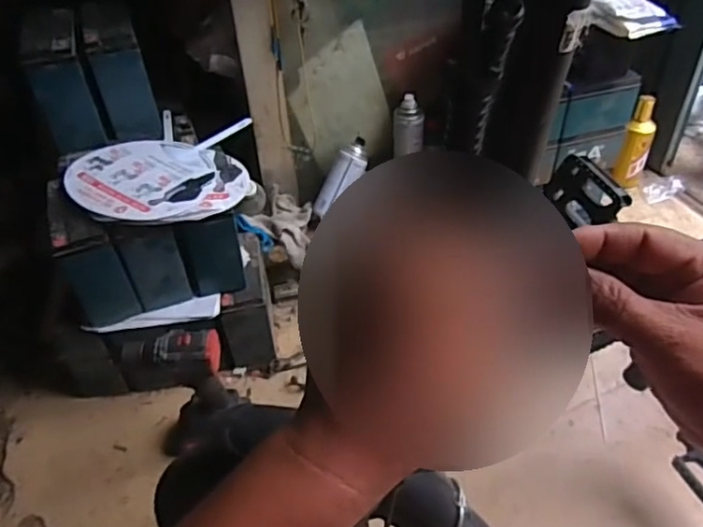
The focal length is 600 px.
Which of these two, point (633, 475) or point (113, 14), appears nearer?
point (633, 475)

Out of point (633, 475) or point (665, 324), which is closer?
point (665, 324)

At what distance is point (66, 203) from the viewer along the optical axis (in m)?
0.90

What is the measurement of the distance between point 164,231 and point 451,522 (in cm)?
54.9

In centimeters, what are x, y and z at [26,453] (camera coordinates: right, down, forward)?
(-51.5, 30.1, 100.0)

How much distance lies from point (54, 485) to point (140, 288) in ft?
1.08

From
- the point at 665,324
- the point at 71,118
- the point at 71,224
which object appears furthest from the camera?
the point at 71,118

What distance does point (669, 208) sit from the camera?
1.38m

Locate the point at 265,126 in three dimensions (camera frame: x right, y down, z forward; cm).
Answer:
(-15.4, -24.9, 108.8)

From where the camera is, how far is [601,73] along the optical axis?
1015mm

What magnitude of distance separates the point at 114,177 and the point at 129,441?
0.42m

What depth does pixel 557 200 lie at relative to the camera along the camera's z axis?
722 mm

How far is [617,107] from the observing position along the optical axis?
1064mm

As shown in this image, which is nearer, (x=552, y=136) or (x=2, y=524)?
(x=2, y=524)

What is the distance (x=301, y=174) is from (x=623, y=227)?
0.93 meters

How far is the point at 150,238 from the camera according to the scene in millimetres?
874

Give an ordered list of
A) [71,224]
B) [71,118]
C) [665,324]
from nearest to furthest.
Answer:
1. [665,324]
2. [71,224]
3. [71,118]

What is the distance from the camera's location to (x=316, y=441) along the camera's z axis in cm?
26.5

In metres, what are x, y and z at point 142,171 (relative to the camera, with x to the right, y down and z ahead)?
(-0.320, -0.143, 0.938)

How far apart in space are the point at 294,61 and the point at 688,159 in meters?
1.15

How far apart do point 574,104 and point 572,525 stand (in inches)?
27.16

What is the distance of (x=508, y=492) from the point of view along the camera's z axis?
92.5cm

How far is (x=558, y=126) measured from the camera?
105.1 cm
